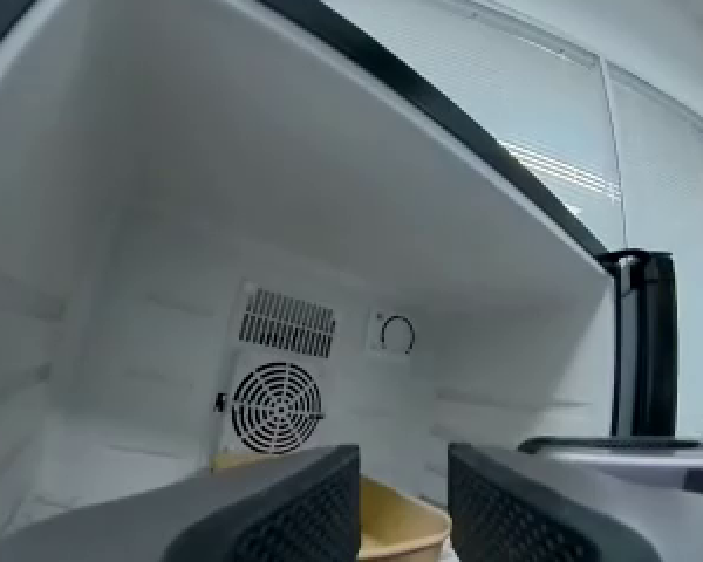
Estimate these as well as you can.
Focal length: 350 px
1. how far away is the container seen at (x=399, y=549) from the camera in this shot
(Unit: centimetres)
14.5 centimetres.
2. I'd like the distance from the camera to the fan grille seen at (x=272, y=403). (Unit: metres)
0.291 metres.
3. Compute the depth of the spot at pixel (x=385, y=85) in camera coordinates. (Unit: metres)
0.135 metres.
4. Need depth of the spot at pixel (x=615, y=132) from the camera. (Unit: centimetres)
97.4 centimetres.
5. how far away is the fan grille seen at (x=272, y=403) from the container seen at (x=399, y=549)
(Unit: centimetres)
17.2 centimetres.
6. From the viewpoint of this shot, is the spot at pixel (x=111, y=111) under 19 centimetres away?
Yes.
